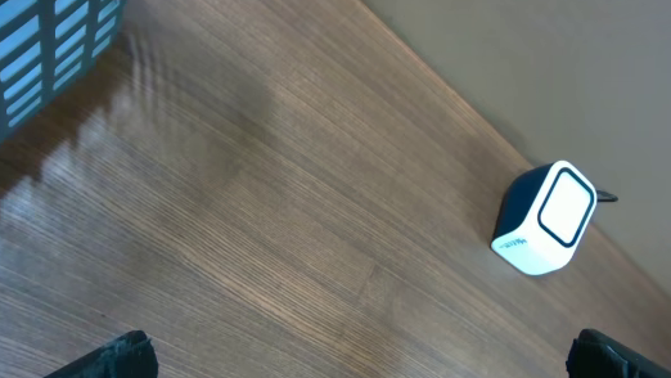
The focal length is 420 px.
From the camera's viewpoint, the closer of the surface at [345, 179] and the surface at [512, 79] is the surface at [345, 179].
A string stretched from the surface at [345, 179] to the surface at [399, 345] would measure 17.7 centimeters.
Seen from the camera, the surface at [359, 151] lies at a depth of 45.8 centimeters.
Between the surface at [100, 172] and the surface at [399, 345], the one lying at greater depth is the surface at [399, 345].
